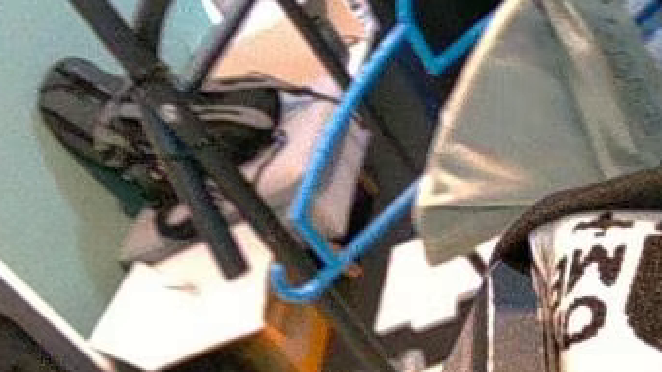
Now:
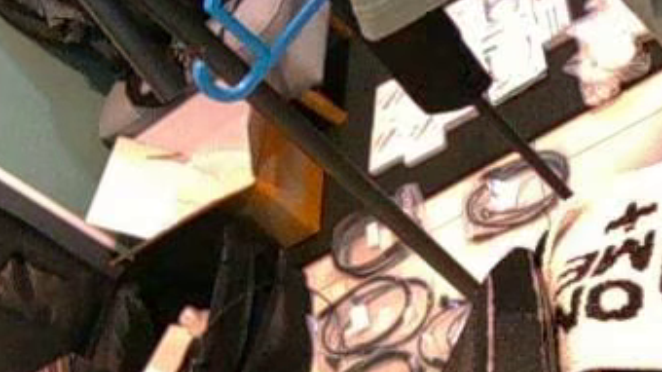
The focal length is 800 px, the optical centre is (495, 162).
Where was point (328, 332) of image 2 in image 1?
out of view
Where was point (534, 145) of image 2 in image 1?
hidden
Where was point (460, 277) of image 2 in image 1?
out of view
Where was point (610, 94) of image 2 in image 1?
hidden
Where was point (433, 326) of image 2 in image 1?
out of view
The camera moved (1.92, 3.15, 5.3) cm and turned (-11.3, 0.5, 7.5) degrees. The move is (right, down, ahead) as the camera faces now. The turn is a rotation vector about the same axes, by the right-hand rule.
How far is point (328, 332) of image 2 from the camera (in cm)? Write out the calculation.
In image 1: out of view, so can't triangulate
Estimated depth ≈ 138.5 cm
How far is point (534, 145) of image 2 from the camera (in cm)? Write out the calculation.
In image 1: hidden, so can't triangulate
Estimated depth ≈ 136.7 cm
